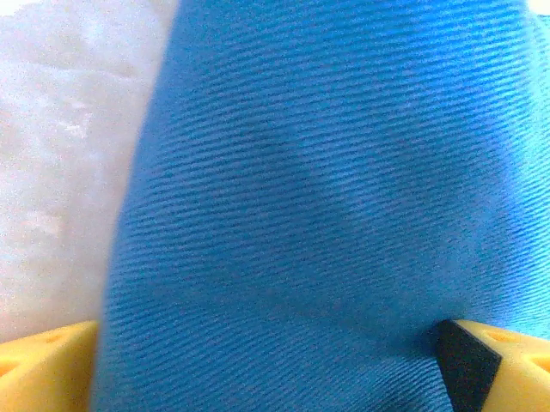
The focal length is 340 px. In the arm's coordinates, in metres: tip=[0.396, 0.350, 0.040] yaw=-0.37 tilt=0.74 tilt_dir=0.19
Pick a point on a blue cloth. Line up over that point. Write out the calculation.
Blue cloth: pixel (326, 188)
Where the gripper would land: (277, 337)
Error right in the picture ≈ 0.004 m
Error up in the picture ≈ 0.041 m
Picture right, in the arm's axes = (cos(yaw), sin(yaw)) = (cos(-0.37), sin(-0.37)) = (0.932, -0.362)
Picture up, in the arm's axes = (-sin(yaw), cos(yaw)) = (0.362, 0.932)
Move = error right · picture right + error up · picture up = 0.004 · (0.932, -0.362) + 0.041 · (0.362, 0.932) = (0.019, 0.037) m
Goal = tip + move = (0.396, 0.350) + (0.019, 0.037) = (0.415, 0.387) m
Length of the move = √(0.019² + 0.037²) = 0.042 m
Lined up to begin with (within 0.02 m)? 0.042 ≥ 0.02, so no
